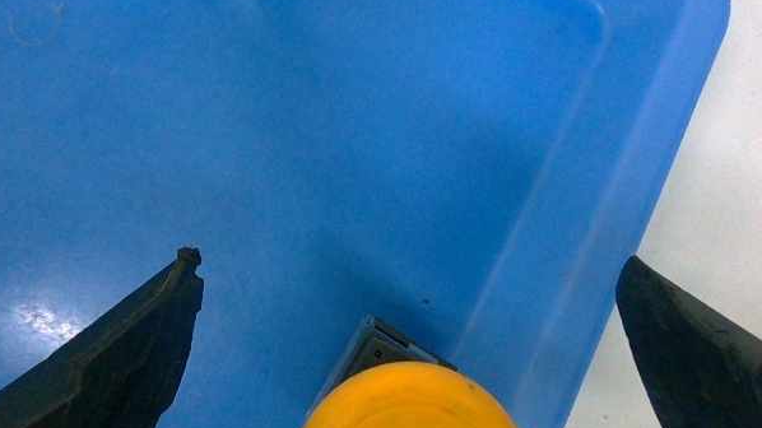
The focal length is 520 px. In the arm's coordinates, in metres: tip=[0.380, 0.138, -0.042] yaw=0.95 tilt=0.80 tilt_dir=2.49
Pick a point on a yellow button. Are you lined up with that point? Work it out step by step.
Yellow button: pixel (407, 409)
Going straight down, the gripper lands at: (387, 292)
Gap right in the image: about -0.003 m
Gap up in the image: about -0.020 m
Image right, in the arm's axes = (cos(yaw), sin(yaw)) = (cos(0.95), sin(0.95)) = (0.582, 0.813)
Image up, in the arm's axes = (-sin(yaw), cos(yaw)) = (-0.813, 0.582)
Move = gap right * image right + gap up * image up = -0.003 * (0.582, 0.813) + (-0.020) * (-0.813, 0.582) = (0.015, -0.014) m
Goal = tip + move = (0.380, 0.138) + (0.015, -0.014) = (0.395, 0.124) m
Length of the move = sqrt(0.015^2 + (-0.014)^2) = 0.021 m
Lined up (within 0.02 m)? 0.021 >= 0.02, so no
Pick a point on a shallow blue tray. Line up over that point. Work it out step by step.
Shallow blue tray: pixel (611, 161)
Going straight down, the gripper lands at: (387, 292)
Gap right in the image: about 0.061 m
Gap up in the image: about 0.036 m
Image right, in the arm's axes = (cos(yaw), sin(yaw)) = (cos(0.95), sin(0.95)) = (0.582, 0.813)
Image up, in the arm's axes = (-sin(yaw), cos(yaw)) = (-0.813, 0.582)
Move = gap right * image right + gap up * image up = 0.061 * (0.582, 0.813) + 0.036 * (-0.813, 0.582) = (0.006, 0.071) m
Goal = tip + move = (0.380, 0.138) + (0.006, 0.071) = (0.386, 0.209) m
Length of the move = sqrt(0.006^2 + 0.071^2) = 0.071 m
Lined up already (within 0.02 m)? 0.071 >= 0.02, so no
